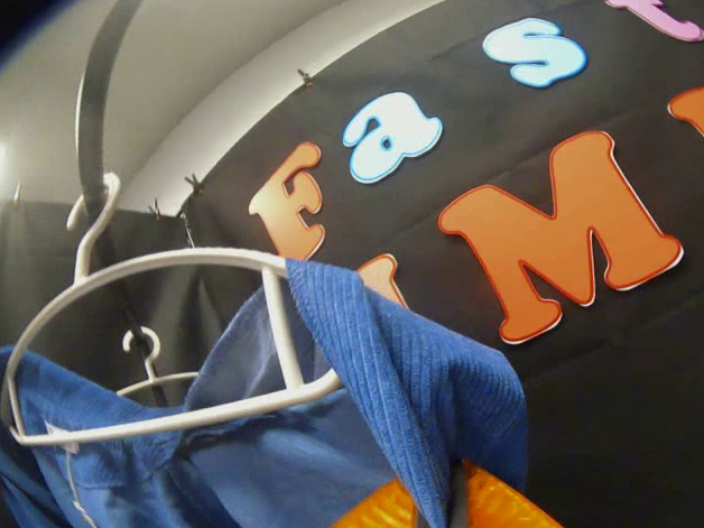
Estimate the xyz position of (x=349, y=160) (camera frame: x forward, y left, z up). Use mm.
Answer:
(812, 16, 273)

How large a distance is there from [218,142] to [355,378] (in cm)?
211.8

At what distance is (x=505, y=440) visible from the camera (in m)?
0.118

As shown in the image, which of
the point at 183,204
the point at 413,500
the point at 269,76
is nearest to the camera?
the point at 413,500

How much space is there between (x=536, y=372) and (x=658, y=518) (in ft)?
1.575

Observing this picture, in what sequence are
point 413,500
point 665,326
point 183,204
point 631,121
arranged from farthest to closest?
point 183,204 > point 631,121 > point 665,326 > point 413,500

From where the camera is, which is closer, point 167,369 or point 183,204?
point 167,369

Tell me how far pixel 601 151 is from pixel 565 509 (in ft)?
2.607

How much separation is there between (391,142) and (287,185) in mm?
313

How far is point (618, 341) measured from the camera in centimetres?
45.1

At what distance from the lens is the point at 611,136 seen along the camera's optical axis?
0.488m

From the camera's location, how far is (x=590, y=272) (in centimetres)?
49.1

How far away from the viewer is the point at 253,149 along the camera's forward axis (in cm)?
106.2

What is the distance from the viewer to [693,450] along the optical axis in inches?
12.70

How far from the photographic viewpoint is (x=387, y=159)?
748mm

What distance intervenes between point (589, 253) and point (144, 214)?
128.8 cm

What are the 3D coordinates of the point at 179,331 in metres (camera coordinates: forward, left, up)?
(0.934, 0.505, -0.194)

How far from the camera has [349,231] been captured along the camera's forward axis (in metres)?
0.775

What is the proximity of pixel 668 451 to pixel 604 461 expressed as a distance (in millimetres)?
128

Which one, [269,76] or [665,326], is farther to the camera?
[269,76]

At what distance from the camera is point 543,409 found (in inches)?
20.14

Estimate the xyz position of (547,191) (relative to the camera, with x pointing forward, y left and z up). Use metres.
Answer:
(0.547, -0.329, 0.155)

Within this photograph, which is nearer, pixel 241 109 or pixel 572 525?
pixel 572 525
